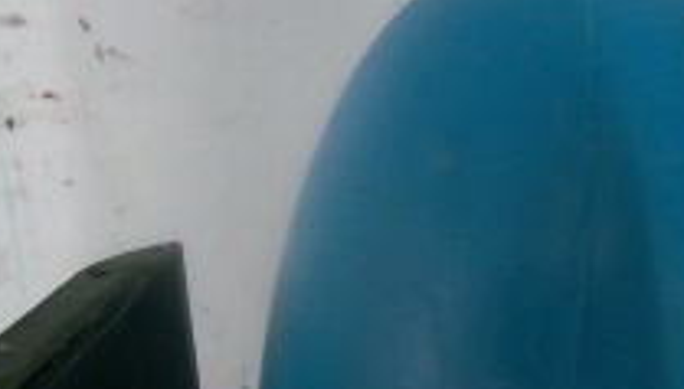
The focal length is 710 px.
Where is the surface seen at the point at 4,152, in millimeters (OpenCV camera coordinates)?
(-108, -13, 245)

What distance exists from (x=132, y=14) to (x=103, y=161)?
0.05 meters

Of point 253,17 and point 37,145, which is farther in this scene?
point 37,145

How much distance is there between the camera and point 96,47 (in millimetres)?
230

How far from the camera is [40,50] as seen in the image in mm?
234

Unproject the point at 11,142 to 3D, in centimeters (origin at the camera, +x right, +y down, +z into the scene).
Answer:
(-10.5, -1.6, 24.4)

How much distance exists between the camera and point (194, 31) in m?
0.22

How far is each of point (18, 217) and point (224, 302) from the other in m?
0.07

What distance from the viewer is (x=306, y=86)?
22.2 centimetres

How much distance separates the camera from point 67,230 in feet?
0.82

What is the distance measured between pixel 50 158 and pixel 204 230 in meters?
0.05

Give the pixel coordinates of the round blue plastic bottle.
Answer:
(541, 214)

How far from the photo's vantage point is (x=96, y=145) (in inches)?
9.41

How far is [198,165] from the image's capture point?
0.23 meters

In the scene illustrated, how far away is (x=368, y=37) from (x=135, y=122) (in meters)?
0.08

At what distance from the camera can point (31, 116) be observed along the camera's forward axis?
0.788 ft

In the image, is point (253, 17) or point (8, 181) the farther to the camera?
point (8, 181)
